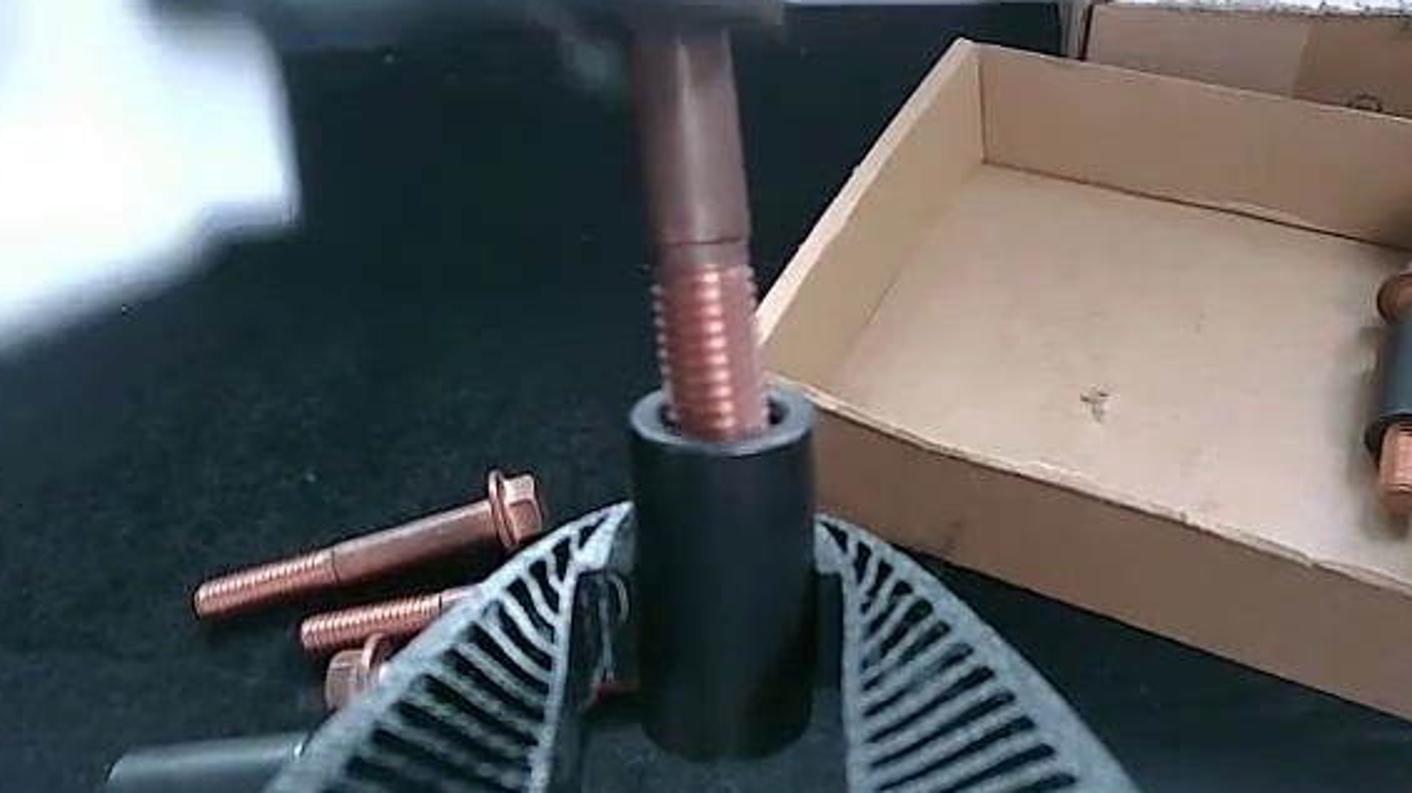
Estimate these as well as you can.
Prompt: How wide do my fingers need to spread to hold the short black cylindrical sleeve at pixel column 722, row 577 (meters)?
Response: 0.018 meters

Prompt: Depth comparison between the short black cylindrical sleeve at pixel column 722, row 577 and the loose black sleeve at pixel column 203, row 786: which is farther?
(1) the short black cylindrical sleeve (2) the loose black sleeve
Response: (2)

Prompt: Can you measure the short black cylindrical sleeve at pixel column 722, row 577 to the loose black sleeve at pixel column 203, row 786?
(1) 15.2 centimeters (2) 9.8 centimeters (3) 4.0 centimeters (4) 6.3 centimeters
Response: (1)

